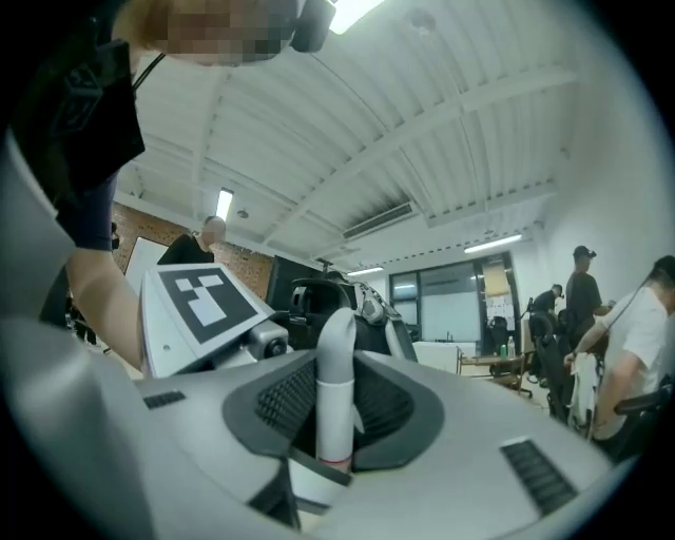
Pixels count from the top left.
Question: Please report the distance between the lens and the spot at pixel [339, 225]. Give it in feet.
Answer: 10.5

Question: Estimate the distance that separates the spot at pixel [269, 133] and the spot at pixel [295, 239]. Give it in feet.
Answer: 8.4

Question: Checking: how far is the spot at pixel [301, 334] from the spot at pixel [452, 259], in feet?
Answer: 13.8

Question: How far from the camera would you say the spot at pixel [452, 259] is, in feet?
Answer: 11.4

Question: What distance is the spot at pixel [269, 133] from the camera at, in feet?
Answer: 4.7

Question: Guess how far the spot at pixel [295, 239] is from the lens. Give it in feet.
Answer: 12.6

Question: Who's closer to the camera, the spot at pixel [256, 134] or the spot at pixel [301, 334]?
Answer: spot at pixel [301, 334]

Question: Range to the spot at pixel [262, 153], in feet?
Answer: 5.6

